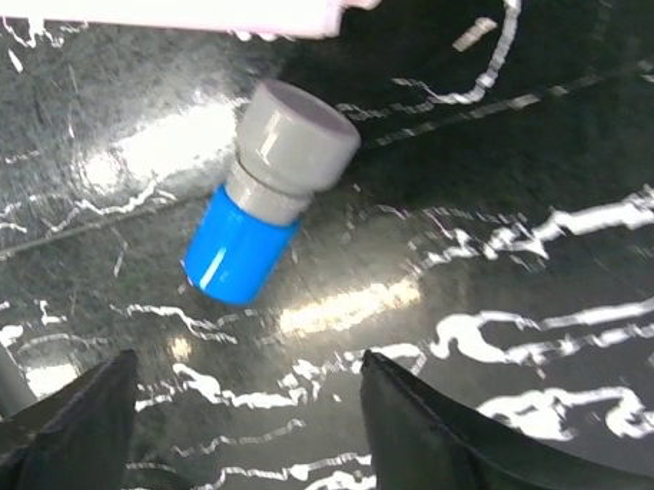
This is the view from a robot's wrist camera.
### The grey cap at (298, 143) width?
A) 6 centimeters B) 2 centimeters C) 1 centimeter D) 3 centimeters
D)

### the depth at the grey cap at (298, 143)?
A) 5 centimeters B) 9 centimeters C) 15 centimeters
C)

